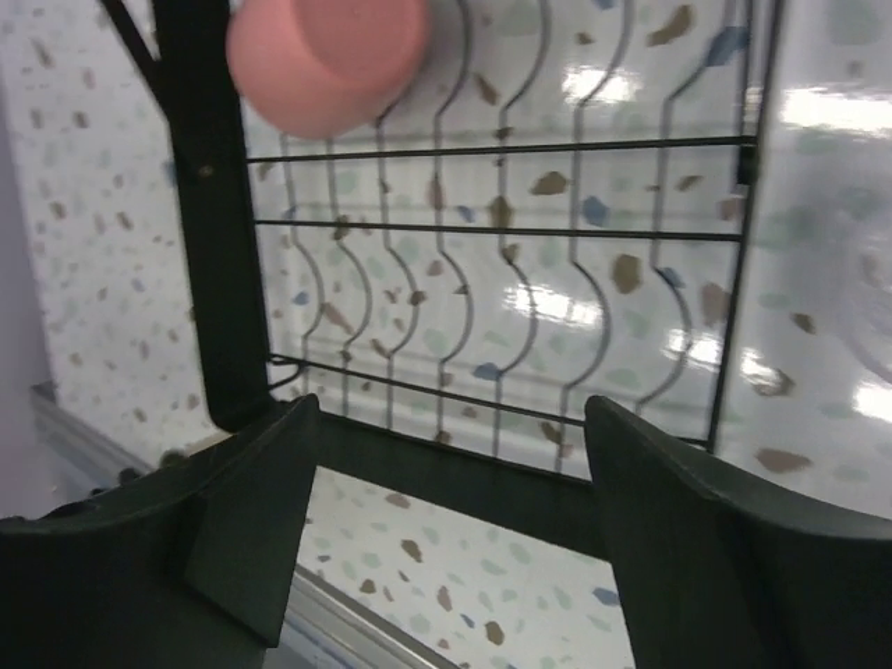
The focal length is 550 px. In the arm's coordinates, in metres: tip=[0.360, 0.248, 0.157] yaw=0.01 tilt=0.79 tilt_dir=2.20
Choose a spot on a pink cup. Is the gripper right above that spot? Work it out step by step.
Pink cup: at (317, 66)
Going straight down, the gripper lands at: (603, 315)
Error right in the image ≈ -0.100 m
Error up in the image ≈ 0.108 m
Image right, in the arm's axes = (cos(yaw), sin(yaw)) = (cos(0.01), sin(0.01)) = (1.000, 0.010)
Image up, in the arm's axes = (-sin(yaw), cos(yaw)) = (-0.010, 1.000)
Move = error right * image right + error up * image up = -0.100 * (1.000, 0.010) + 0.108 * (-0.010, 1.000) = (-0.101, 0.107) m
New position = tip + move = (0.360, 0.248) + (-0.101, 0.107) = (0.259, 0.355) m
Length of the move = sqrt((-0.101)^2 + 0.107^2) = 0.147 m
Lined up (within 0.02 m)? 0.147 >= 0.02, so no
